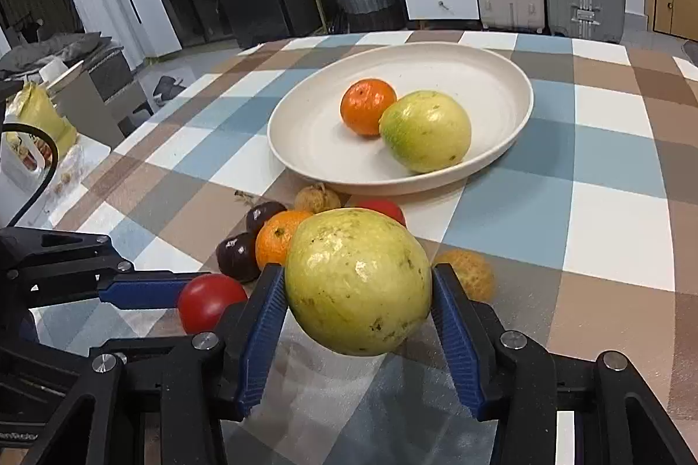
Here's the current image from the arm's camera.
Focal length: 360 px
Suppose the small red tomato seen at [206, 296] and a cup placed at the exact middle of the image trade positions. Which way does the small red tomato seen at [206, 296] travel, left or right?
right

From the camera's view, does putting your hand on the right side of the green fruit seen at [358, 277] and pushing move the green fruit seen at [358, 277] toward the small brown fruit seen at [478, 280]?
no

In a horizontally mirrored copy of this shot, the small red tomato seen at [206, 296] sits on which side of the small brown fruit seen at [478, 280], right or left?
right

